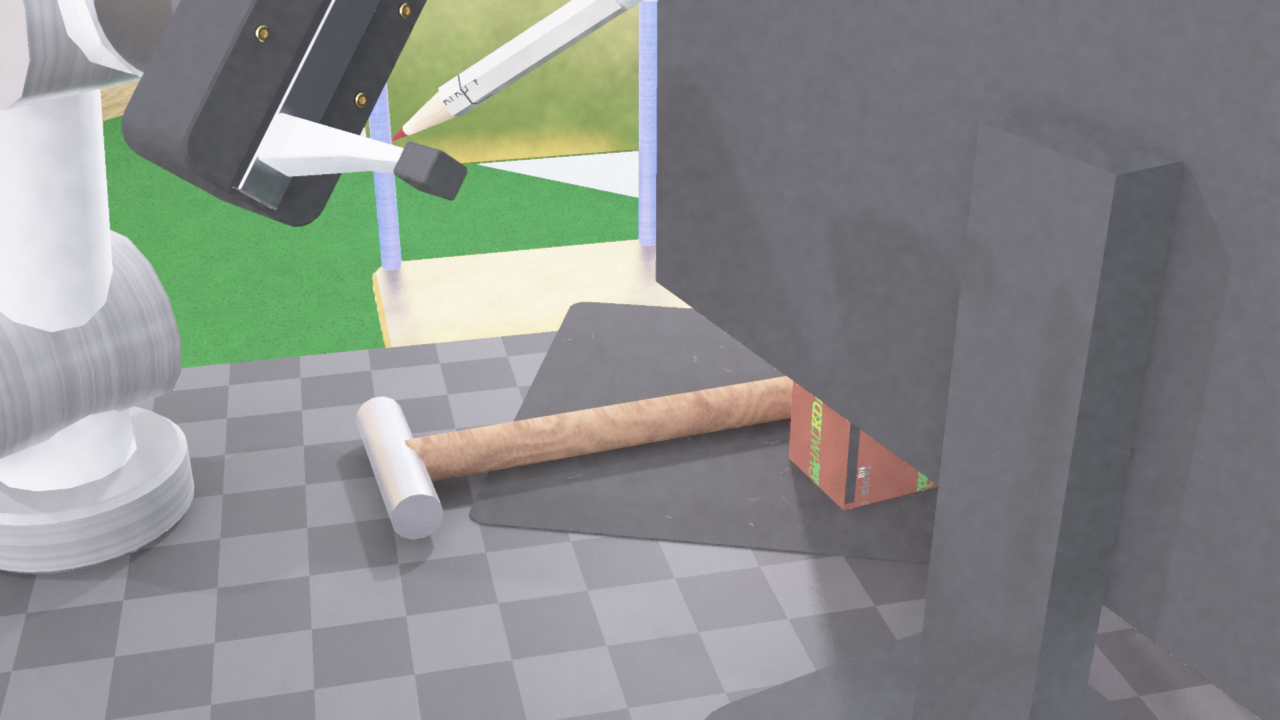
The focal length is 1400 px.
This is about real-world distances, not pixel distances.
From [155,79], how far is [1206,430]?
0.338m

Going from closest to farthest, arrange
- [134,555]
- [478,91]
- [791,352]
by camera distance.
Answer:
1. [478,91]
2. [791,352]
3. [134,555]

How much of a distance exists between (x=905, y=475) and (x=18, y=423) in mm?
443

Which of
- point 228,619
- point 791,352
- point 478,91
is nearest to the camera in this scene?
point 478,91

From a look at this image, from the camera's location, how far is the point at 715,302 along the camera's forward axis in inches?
25.19

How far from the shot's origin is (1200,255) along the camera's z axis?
15.28 inches

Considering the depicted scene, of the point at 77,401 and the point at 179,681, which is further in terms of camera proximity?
the point at 77,401

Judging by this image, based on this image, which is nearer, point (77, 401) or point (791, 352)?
point (791, 352)

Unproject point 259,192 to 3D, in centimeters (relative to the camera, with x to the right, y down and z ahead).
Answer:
(-12.1, -5.3, 44.3)

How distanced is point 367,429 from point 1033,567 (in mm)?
433

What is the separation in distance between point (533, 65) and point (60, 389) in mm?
374

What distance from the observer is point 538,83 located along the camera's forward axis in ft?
6.371

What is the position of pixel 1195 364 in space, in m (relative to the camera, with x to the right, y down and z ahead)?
(0.158, 0.001, 0.398)

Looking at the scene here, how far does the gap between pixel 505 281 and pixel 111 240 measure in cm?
126.3

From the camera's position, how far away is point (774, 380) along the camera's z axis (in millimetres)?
817

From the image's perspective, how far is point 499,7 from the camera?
188.3cm

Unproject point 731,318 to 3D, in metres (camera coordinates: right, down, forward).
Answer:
(0.041, -0.019, 0.630)

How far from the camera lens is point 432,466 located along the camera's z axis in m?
0.749

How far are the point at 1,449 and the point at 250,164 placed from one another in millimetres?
301

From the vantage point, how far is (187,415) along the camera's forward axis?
32.83 inches

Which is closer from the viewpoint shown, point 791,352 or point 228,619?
point 791,352

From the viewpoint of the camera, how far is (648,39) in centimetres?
194.0

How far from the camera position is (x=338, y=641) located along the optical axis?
2.106ft
